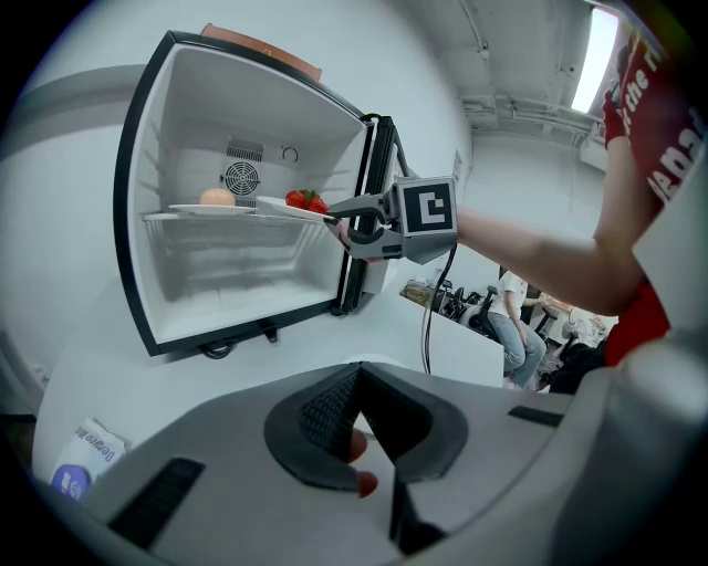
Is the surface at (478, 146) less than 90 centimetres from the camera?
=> no
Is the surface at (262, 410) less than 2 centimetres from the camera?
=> no
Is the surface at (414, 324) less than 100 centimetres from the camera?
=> yes
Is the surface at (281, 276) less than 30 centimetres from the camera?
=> no
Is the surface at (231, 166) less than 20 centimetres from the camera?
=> no
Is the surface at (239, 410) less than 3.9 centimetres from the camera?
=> no
